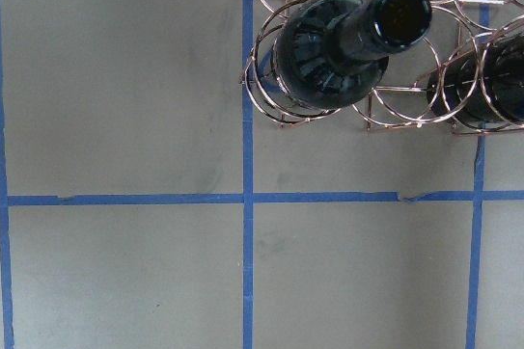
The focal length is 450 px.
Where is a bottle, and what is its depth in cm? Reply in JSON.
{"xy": [334, 45], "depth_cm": 24.0}
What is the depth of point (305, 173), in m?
0.450
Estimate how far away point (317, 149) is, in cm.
44.8
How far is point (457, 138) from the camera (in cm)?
45.2
